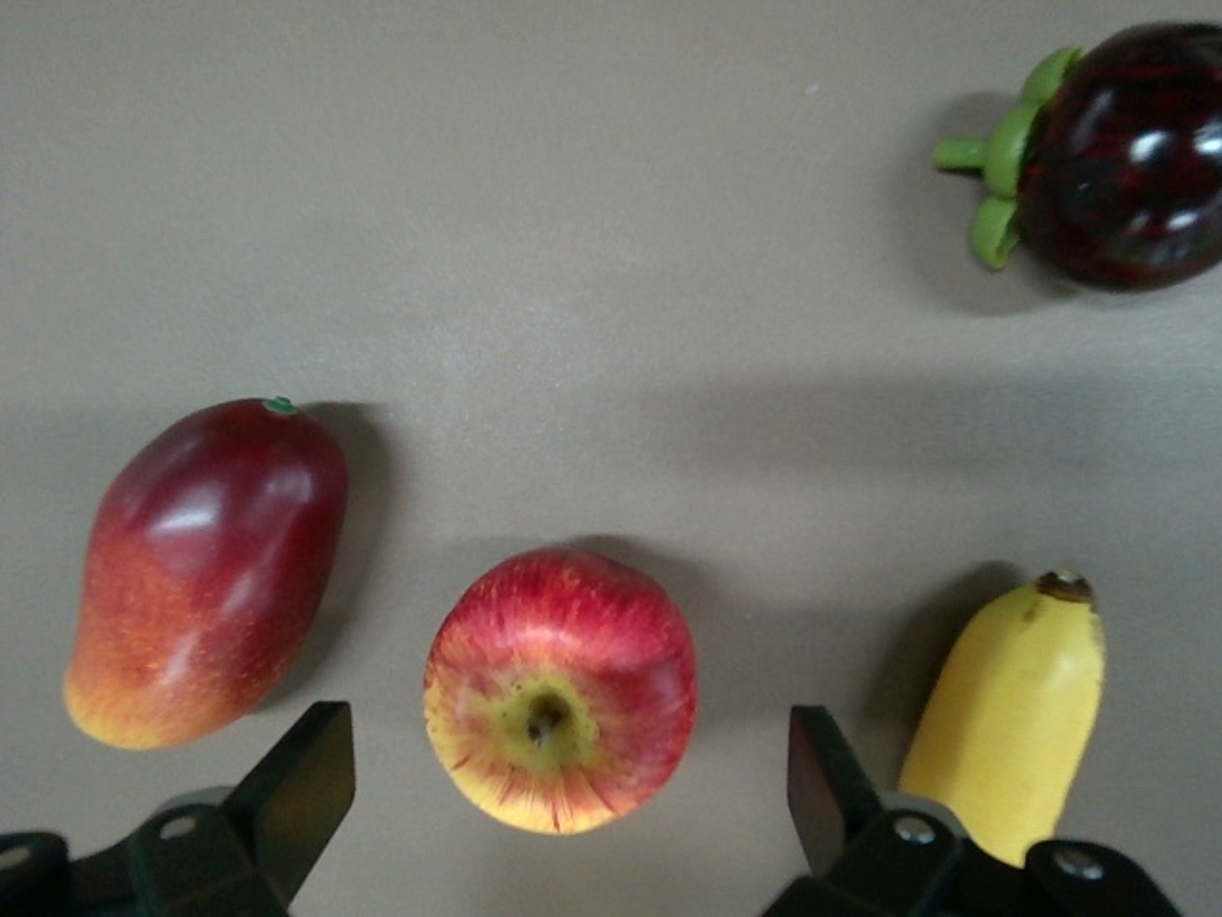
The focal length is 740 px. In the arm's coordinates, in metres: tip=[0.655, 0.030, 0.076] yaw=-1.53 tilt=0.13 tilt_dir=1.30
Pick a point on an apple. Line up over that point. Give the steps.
Apple: at (560, 690)
Going straight down, the gripper lands at: (583, 717)
Offset right in the image ~ -0.006 m
Offset up in the image ~ 0.007 m
Image right, in the arm's axes = (cos(yaw), sin(yaw)) = (cos(-1.53), sin(-1.53)) = (0.041, -0.999)
Image up, in the arm's axes = (-sin(yaw), cos(yaw)) = (0.999, 0.041)
Move = offset right * image right + offset up * image up = -0.006 * (0.041, -0.999) + 0.007 * (0.999, 0.041) = (0.007, 0.006) m
New position = tip + move = (0.655, 0.030) + (0.007, 0.006) = (0.662, 0.036) m
Length of the move = sqrt(0.007**2 + 0.006**2) = 0.009 m
Lined up to begin with (within 0.02 m)? 0.009 < 0.02, so yes
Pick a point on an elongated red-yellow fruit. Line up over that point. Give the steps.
Elongated red-yellow fruit: at (203, 570)
Going straight down, the gripper lands at: (583, 717)
Offset right in the image ~ -0.104 m
Offset up in the image ~ 0.035 m
Image right, in the arm's axes = (cos(yaw), sin(yaw)) = (cos(-1.53), sin(-1.53)) = (0.041, -0.999)
Image up, in the arm's axes = (-sin(yaw), cos(yaw)) = (0.999, 0.041)
Move = offset right * image right + offset up * image up = -0.104 * (0.041, -0.999) + 0.035 * (0.999, 0.041) = (0.031, 0.105) m
New position = tip + move = (0.655, 0.030) + (0.031, 0.105) = (0.686, 0.135) m
Length of the move = sqrt(0.031**2 + 0.105**2) = 0.109 m
Lined up to begin with (within 0.02 m)? 0.109 >= 0.02, so no
